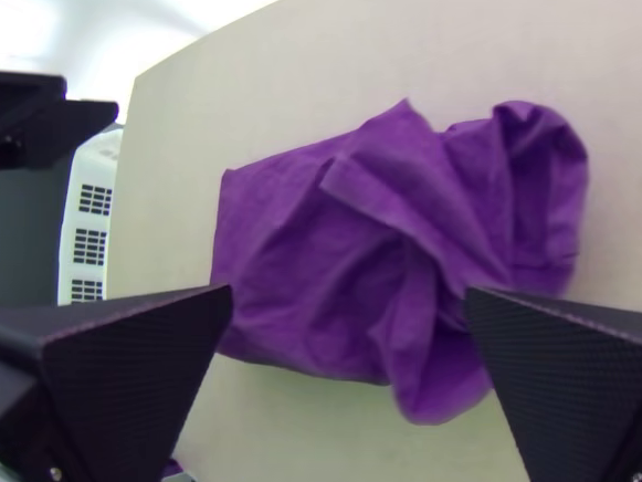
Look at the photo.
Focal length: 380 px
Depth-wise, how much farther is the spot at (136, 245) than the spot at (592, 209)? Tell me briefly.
Looks like 370mm.
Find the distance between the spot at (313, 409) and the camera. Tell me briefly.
About 334mm from the camera.
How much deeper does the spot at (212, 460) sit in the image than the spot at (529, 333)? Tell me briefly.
About 363mm.
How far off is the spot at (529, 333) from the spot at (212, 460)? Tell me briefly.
I get 495mm.
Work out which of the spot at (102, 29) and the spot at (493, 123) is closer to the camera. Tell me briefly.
The spot at (493, 123) is in front.
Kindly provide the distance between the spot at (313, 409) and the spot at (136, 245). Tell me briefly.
Close to 403mm.
